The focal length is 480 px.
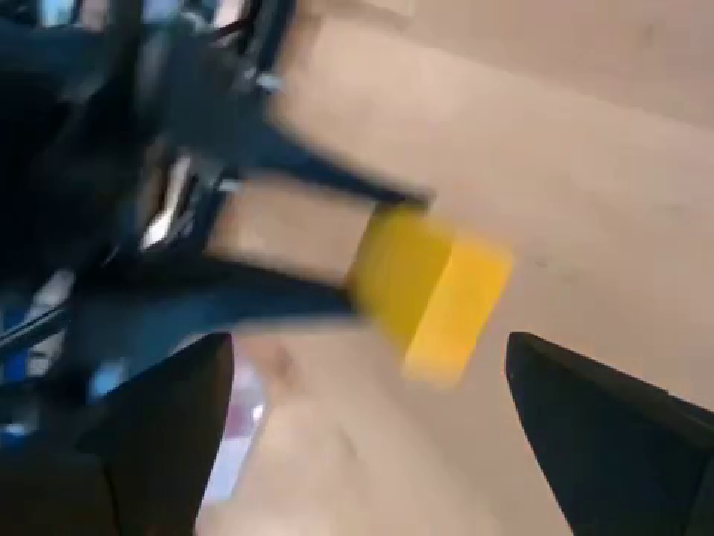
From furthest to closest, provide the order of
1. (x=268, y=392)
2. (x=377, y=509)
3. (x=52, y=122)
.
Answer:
(x=268, y=392) > (x=377, y=509) > (x=52, y=122)

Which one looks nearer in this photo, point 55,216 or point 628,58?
point 55,216

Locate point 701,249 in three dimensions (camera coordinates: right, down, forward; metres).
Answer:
(0.126, -0.007, 0.182)

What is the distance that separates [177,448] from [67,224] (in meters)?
0.086

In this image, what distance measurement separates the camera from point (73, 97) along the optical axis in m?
0.125

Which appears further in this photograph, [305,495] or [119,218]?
[305,495]

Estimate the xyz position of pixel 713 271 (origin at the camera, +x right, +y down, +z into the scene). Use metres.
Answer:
(0.128, 0.001, 0.178)

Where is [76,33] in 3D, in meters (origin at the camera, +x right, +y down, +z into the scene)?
(-0.075, -0.062, 0.123)

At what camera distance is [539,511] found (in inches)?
8.41

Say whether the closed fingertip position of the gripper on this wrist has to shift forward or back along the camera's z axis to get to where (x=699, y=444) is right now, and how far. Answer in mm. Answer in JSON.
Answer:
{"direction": "back", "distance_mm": 49}

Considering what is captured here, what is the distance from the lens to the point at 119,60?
129 millimetres

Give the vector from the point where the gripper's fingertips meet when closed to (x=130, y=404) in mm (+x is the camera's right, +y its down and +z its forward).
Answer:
(-37, 2, -43)

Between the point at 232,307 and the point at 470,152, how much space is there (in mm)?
170

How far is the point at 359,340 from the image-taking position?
1.033 ft

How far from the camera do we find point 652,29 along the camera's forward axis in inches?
8.00

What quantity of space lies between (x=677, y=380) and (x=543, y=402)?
0.123 meters

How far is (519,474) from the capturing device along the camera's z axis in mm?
222

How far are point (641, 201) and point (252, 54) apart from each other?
1.181 feet

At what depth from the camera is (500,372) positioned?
23.6cm

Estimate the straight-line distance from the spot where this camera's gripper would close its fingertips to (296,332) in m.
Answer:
0.265

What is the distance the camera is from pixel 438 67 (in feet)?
0.954

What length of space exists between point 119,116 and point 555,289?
18.7 cm

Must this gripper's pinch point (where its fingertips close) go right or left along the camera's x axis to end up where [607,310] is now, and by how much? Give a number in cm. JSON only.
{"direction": "right", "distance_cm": 9.8}

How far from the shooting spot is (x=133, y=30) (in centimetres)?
12.5

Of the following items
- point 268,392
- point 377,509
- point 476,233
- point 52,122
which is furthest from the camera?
point 268,392

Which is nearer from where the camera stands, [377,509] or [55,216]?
[55,216]

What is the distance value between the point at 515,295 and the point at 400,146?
12.4cm
